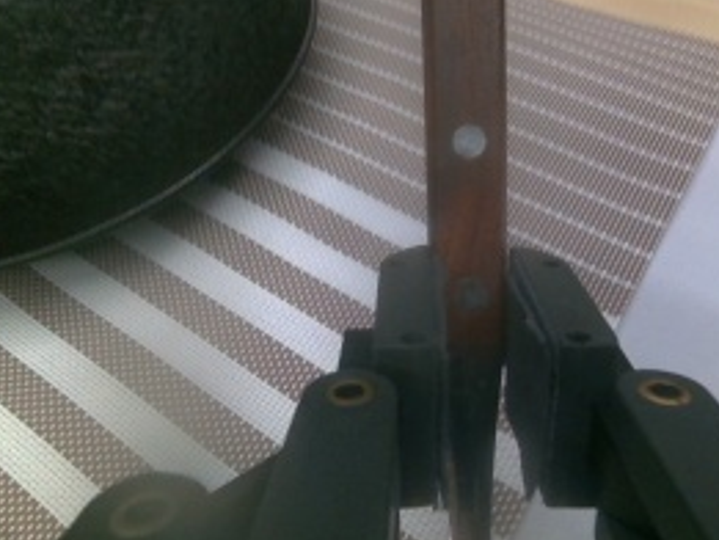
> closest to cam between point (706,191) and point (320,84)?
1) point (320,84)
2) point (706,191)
2
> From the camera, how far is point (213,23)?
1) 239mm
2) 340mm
1
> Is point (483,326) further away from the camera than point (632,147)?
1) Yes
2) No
2
